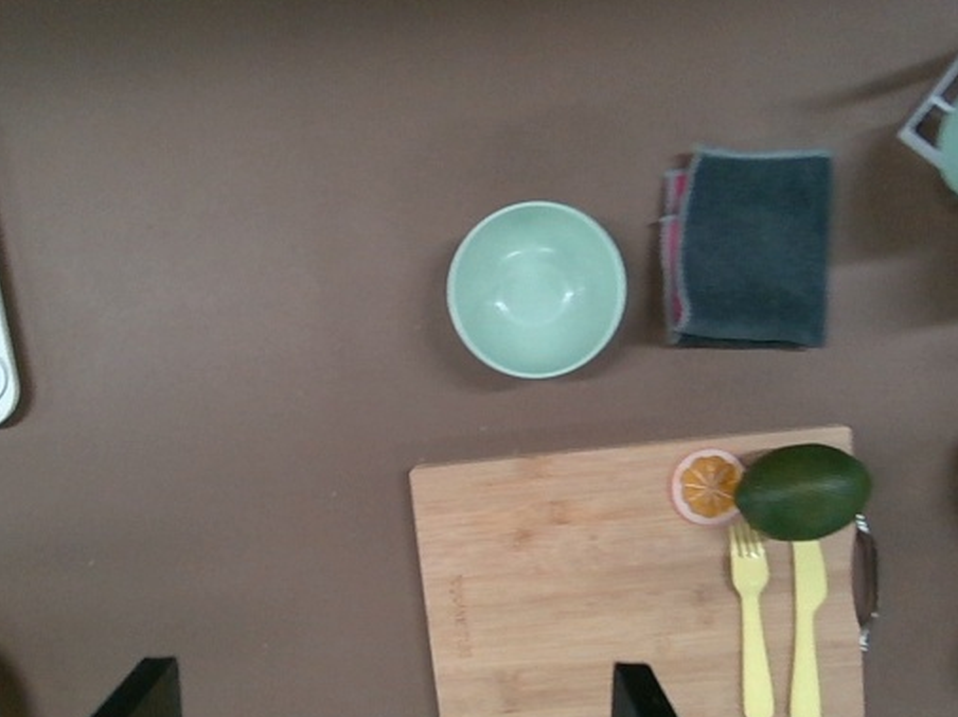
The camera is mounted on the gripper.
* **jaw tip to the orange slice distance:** 430 millimetres.
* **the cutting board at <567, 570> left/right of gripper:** Right.
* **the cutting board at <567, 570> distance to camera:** 567 millimetres.
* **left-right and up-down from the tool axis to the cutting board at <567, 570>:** 104 millimetres to the right, 108 millimetres down.
